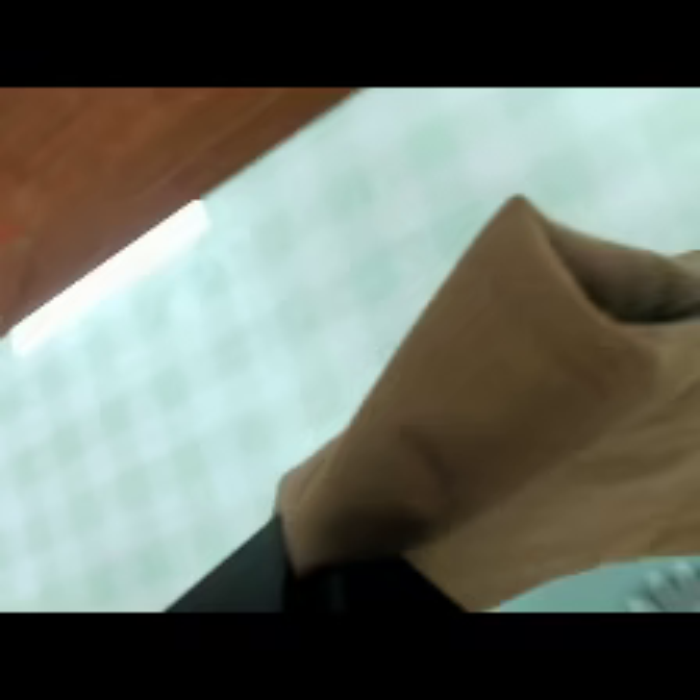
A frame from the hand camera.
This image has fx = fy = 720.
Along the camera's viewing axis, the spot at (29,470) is 81.7 centimeters out.
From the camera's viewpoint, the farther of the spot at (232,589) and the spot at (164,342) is the spot at (164,342).
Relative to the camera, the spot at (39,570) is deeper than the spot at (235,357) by 13.0 centimeters.
